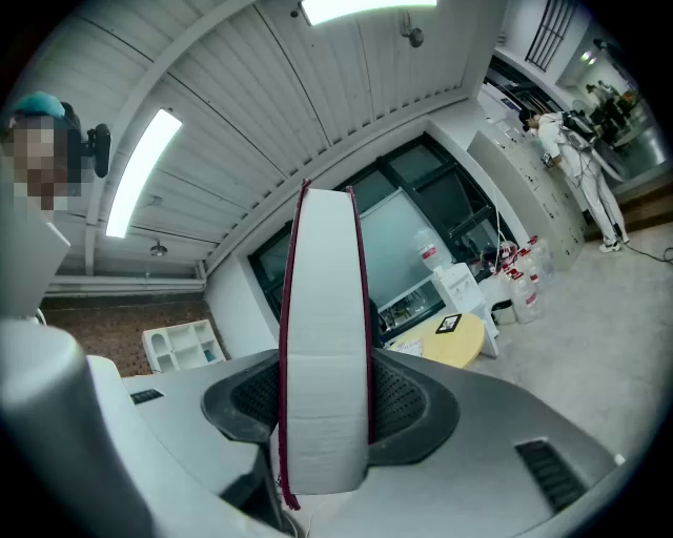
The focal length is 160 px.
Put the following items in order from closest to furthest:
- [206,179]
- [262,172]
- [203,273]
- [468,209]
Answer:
[206,179]
[262,172]
[468,209]
[203,273]

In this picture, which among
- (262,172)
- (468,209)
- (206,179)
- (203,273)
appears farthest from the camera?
(203,273)

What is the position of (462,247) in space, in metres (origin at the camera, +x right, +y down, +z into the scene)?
(1.860, -0.331, 1.930)

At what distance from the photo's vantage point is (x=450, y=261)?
1290mm

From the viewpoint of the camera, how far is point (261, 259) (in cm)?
266.1

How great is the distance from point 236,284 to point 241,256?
1.482ft

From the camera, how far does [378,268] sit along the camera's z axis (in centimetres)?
205.5

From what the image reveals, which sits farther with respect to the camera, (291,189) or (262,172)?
(291,189)

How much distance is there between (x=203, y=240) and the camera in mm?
1982

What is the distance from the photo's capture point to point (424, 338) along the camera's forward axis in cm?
80.3

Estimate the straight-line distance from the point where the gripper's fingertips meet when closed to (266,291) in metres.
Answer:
2.524

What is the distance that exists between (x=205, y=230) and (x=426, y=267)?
3.055 m

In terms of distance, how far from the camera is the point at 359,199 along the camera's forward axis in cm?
222.5

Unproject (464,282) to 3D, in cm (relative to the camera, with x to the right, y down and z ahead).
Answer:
(118.6, 10.9, 120.8)

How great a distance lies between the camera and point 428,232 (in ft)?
4.443

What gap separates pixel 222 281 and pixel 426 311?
3.167 metres

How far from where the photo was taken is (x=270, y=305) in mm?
2362

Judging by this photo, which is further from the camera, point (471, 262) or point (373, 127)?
point (471, 262)

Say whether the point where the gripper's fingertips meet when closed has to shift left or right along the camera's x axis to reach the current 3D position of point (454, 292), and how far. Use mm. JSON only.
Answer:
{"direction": "right", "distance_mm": 1104}

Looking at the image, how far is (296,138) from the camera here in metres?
1.457

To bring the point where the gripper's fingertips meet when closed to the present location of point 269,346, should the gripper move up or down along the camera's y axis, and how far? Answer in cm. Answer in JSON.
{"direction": "down", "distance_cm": 103.8}

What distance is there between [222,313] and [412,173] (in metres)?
3.808

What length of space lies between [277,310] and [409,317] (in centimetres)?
197.0

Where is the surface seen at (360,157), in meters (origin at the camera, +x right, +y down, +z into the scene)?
(0.353, -1.526, 1.861)

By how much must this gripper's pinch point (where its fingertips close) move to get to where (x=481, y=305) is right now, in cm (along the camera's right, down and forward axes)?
(137.7, 27.4, 104.3)

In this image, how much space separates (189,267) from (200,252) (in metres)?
0.425

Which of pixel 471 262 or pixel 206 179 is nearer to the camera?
pixel 206 179
